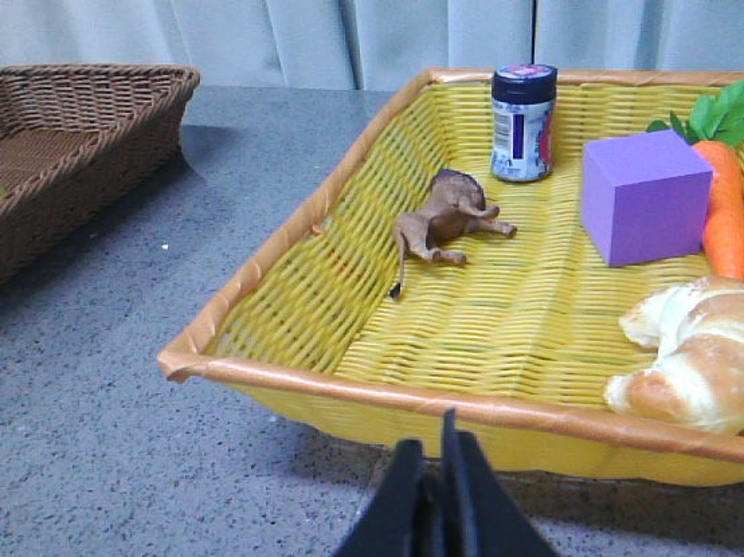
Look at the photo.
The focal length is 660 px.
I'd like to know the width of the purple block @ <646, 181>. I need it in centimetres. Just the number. 8.1
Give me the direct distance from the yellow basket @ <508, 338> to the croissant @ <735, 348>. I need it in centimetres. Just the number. 12.2
